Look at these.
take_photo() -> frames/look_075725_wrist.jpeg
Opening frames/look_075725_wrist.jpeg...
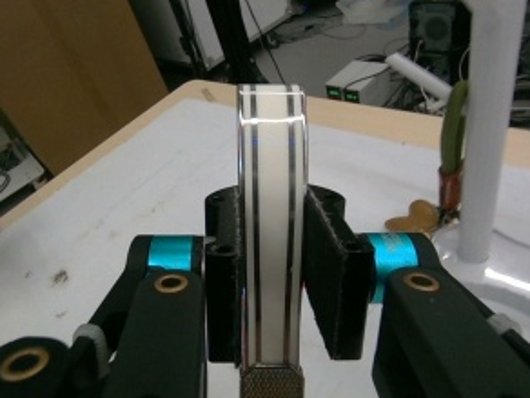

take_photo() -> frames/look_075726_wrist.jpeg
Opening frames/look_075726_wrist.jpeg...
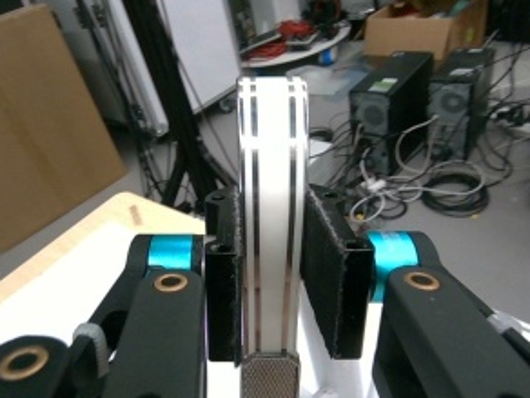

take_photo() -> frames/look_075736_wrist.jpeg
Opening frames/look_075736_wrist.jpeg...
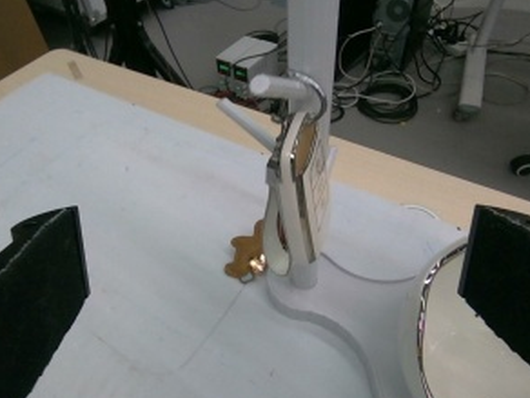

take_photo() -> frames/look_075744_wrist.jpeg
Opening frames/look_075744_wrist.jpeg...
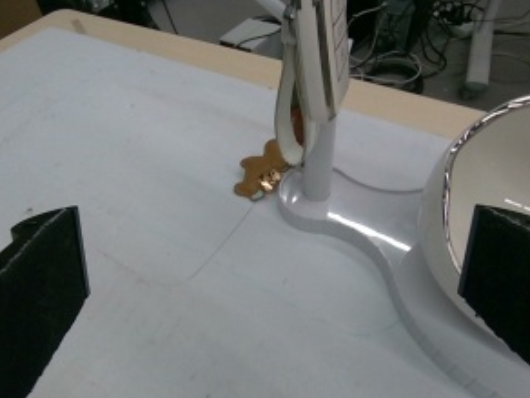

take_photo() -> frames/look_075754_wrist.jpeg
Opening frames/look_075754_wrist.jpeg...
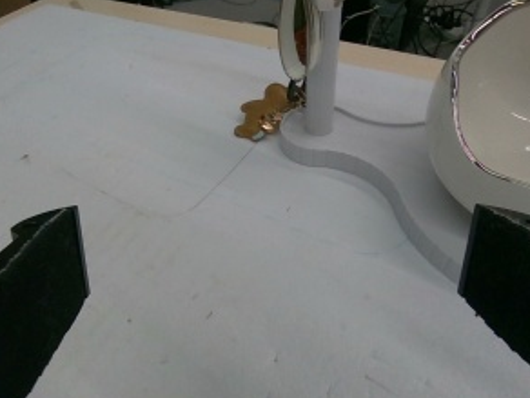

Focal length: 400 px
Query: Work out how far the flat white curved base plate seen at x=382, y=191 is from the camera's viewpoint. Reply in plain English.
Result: I'd say 0.268m.
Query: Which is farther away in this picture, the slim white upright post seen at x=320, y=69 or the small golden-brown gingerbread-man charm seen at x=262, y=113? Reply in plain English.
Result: It would be the small golden-brown gingerbread-man charm.
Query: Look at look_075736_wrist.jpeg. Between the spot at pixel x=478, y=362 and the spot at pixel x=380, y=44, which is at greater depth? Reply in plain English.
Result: Looks like the spot at pixel x=380, y=44.
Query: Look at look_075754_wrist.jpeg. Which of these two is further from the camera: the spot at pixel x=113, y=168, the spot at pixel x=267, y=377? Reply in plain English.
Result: The spot at pixel x=113, y=168 is further.
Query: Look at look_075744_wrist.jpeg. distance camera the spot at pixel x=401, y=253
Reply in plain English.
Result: I'd say 0.263m.
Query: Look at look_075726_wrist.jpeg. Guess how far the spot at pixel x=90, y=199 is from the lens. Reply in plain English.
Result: It's about 2.031m away.
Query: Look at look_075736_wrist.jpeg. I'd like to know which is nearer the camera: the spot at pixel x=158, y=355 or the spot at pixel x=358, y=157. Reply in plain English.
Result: The spot at pixel x=158, y=355 is nearer.
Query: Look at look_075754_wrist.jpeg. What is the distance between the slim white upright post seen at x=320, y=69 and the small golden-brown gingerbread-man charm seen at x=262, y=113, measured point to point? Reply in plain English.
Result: approx 0.070m
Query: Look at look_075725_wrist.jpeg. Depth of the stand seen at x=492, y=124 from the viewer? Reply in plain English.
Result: Roughly 0.225m.
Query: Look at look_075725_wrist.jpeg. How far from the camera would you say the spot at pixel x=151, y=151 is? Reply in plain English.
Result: 0.571m or so.
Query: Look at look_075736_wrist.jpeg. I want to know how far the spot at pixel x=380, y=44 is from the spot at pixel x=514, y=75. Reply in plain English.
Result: About 0.527m.
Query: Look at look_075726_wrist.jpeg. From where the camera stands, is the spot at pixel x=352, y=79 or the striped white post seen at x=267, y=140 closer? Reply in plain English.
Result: That would be the striped white post seen at x=267, y=140.
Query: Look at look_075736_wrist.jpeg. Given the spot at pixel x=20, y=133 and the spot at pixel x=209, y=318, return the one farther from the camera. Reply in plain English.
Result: I think the spot at pixel x=20, y=133.
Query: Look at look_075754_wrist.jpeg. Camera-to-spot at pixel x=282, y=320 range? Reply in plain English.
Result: I'd estimate 0.209m.
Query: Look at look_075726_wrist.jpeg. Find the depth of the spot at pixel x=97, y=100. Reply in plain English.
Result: Its depth is about 2.313m.
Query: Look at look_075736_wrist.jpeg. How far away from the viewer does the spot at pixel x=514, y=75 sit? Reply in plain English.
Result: I'd say 1.600m.
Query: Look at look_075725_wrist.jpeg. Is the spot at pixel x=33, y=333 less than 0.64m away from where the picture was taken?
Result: yep
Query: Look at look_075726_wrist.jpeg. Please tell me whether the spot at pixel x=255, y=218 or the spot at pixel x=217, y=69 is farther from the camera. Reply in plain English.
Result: I'd go with the spot at pixel x=217, y=69.
